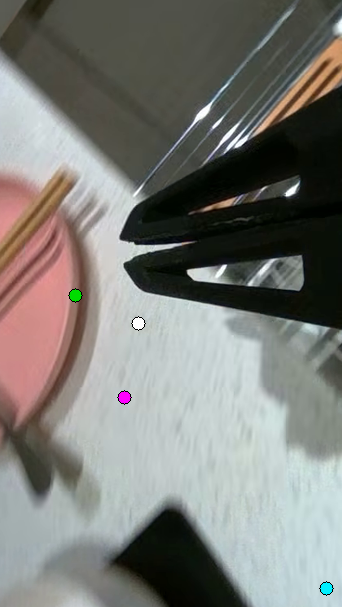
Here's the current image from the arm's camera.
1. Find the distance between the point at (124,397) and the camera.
Judging by eye, the point at (124,397) is 12.3 in from the camera.
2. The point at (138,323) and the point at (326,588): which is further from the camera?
Checking the point at (138,323) against the point at (326,588), the farther from the camera turns out to be the point at (138,323).
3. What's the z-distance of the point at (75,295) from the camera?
Relative to the camera, the point at (75,295) sits at a depth of 13.1 in.
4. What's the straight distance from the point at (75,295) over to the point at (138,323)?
distance from the point at (75,295) to the point at (138,323) is roughly 1.9 in
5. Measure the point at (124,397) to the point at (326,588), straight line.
The distance separating the point at (124,397) and the point at (326,588) is roughly 5.5 in.
